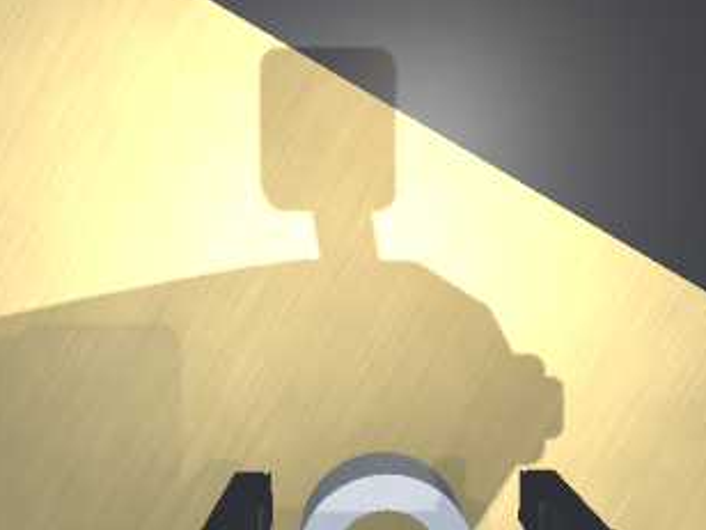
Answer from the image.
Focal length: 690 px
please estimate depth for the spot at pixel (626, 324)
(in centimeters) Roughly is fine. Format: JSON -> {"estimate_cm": 23}
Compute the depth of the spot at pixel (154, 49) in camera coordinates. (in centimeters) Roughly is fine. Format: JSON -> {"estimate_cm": 22}
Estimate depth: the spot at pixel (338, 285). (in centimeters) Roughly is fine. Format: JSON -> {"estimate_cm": 22}
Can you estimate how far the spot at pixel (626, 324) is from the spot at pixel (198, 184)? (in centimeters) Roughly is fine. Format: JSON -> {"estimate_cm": 15}
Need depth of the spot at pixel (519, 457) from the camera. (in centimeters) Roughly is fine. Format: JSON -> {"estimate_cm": 23}
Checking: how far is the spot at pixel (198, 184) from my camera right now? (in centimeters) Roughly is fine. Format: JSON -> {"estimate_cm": 22}
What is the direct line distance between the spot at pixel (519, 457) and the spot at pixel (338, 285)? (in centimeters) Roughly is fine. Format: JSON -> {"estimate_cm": 8}
